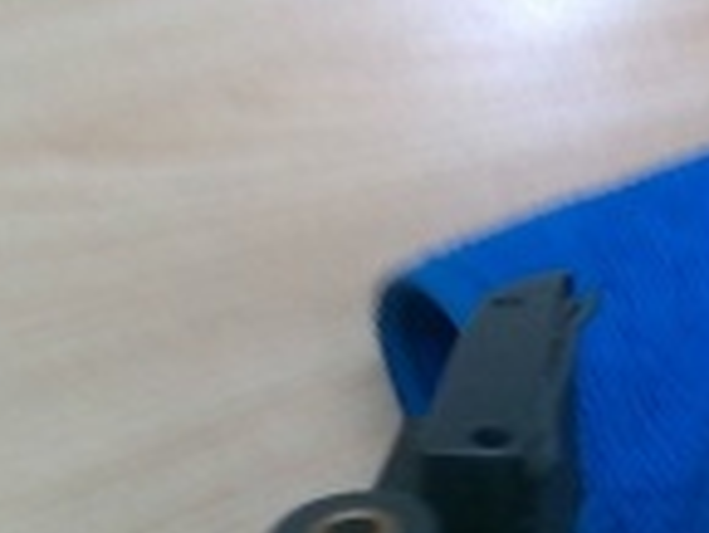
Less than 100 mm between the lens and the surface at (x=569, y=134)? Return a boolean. false
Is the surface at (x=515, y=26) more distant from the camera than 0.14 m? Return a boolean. true
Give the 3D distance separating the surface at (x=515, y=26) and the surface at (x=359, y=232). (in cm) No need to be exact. The distance is about 6 cm.
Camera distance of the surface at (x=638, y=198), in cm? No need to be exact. Depth: 17 cm.
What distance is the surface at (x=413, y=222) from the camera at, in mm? Its depth is about 188 mm.
